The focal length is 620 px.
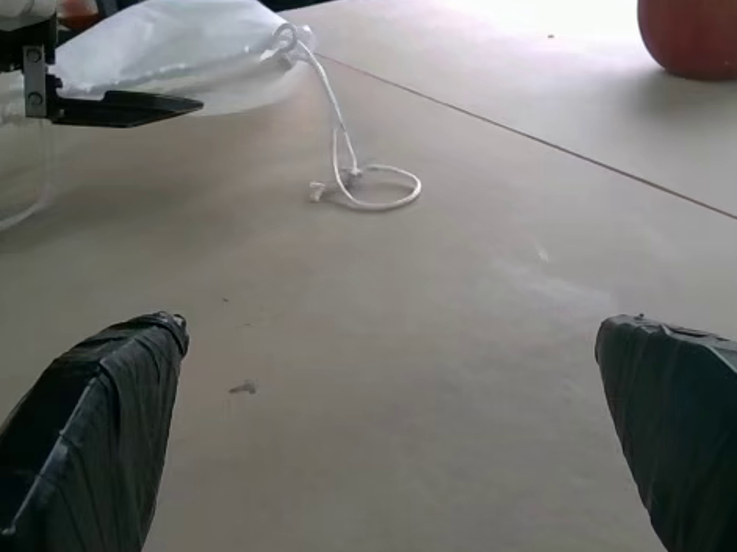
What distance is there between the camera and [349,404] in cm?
18.3

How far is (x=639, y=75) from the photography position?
1.359 ft

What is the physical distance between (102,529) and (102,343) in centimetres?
2.4

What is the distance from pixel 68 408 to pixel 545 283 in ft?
0.624

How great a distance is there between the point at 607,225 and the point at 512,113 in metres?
0.141

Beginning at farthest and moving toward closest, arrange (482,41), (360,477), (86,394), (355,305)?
(482,41)
(355,305)
(360,477)
(86,394)

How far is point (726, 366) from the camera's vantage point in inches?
2.93

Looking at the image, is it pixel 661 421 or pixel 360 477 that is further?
pixel 360 477

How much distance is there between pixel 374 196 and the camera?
296 millimetres

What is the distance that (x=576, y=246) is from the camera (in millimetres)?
248

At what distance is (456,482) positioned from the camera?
0.520 feet

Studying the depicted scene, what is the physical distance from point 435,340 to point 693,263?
0.105 metres

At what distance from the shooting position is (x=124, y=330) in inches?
3.39

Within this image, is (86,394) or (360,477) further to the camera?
(360,477)

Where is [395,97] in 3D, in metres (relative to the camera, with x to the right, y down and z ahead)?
(0.017, -0.120, 0.416)

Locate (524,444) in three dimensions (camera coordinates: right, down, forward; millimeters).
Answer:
(41, 45, 167)

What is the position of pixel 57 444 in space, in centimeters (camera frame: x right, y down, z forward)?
(-3.1, 1.7, 5.9)

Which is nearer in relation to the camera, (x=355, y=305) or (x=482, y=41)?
(x=355, y=305)

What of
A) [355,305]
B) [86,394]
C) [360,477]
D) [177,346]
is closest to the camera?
[86,394]

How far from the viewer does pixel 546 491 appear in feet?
0.508

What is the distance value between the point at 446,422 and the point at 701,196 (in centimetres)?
17.5

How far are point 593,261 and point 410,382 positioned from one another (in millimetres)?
95

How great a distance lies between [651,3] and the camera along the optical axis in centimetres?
39.0
